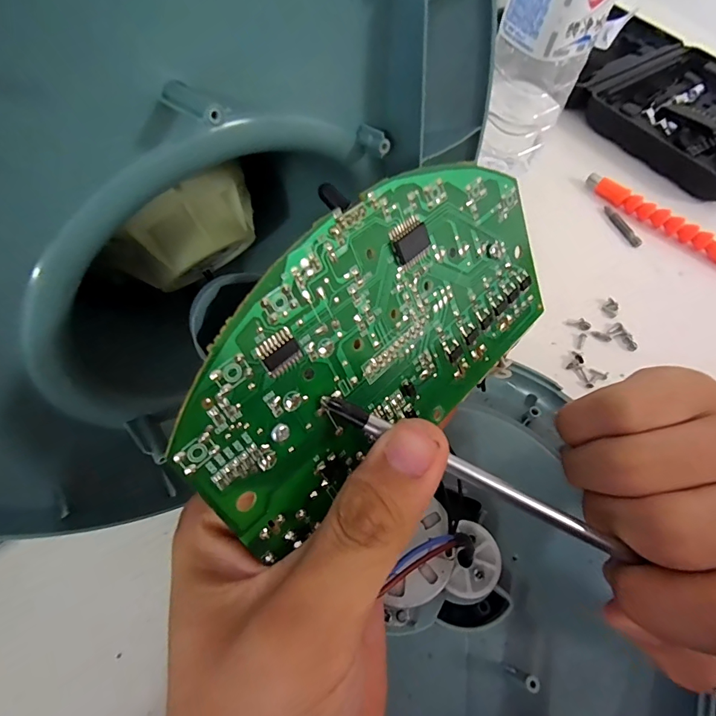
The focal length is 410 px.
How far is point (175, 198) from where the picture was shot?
18.1 cm

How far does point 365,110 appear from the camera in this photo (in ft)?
0.55

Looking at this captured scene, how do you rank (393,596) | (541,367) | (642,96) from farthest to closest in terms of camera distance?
(642,96)
(541,367)
(393,596)

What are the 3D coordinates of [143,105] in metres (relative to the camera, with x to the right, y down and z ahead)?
(-0.061, -0.071, 0.116)

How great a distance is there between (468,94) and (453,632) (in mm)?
241

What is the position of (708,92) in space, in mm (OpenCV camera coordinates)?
(390, -296, 455)

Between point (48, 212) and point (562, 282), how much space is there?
0.34 metres

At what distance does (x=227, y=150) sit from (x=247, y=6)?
4.0cm

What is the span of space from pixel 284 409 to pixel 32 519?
4.15 inches

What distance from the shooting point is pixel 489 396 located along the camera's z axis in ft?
0.88

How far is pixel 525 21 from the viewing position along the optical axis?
0.927ft

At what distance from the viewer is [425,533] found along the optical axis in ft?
0.58

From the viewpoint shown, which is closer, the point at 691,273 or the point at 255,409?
the point at 255,409

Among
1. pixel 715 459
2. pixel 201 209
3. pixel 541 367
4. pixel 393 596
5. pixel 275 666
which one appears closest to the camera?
pixel 275 666

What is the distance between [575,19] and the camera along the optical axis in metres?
0.27

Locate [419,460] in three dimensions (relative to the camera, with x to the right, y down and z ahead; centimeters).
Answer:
(1.6, 2.6, 10.5)

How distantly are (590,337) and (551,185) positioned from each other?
169 mm

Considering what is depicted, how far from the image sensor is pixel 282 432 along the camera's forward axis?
0.354 feet

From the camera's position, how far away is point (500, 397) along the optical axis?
26.8 centimetres

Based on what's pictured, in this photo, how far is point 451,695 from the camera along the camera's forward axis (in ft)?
0.58

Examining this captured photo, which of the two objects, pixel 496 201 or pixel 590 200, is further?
pixel 590 200

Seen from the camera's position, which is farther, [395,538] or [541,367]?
[541,367]

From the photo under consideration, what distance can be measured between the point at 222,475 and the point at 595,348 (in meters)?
0.29
